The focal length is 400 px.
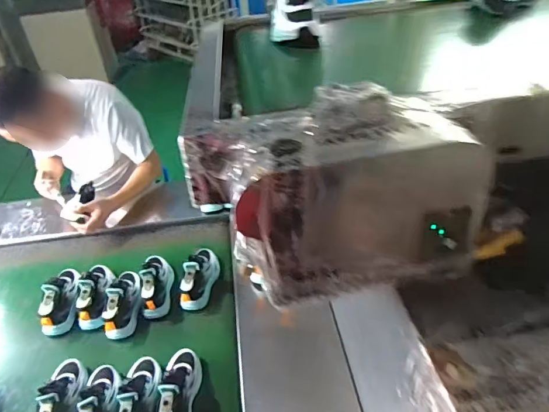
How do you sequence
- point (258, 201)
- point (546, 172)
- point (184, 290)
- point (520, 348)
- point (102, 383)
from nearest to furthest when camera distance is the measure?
point (258, 201)
point (520, 348)
point (546, 172)
point (102, 383)
point (184, 290)

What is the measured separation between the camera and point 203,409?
858 mm

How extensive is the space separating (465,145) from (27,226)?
4.591 feet

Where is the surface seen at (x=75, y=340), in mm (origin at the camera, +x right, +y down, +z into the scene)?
(-514, 348, 1035)

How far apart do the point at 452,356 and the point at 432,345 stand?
24 millimetres

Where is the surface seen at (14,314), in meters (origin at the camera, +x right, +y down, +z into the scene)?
(-0.792, 0.331, 1.217)

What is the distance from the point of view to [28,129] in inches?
47.18

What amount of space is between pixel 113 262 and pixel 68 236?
16.0 centimetres

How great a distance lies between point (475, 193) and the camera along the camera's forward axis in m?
0.444

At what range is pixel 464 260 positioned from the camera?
19.54 inches

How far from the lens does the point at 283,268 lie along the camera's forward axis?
0.479 metres

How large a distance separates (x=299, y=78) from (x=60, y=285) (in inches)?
33.64

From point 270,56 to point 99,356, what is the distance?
0.827m

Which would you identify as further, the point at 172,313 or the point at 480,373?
the point at 172,313

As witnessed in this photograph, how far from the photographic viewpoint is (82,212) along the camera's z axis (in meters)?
1.211

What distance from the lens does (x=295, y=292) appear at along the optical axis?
1.689ft

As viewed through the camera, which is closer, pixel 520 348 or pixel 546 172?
pixel 520 348

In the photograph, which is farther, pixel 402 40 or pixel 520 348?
pixel 402 40

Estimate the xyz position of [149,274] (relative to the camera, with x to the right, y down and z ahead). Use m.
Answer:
(-0.332, 0.182, 1.065)

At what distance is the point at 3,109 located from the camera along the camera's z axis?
1.123m

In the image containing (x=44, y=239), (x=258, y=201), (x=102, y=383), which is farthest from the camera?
(x=44, y=239)

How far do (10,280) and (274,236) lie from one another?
3.661ft

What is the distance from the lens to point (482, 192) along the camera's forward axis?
0.444 m
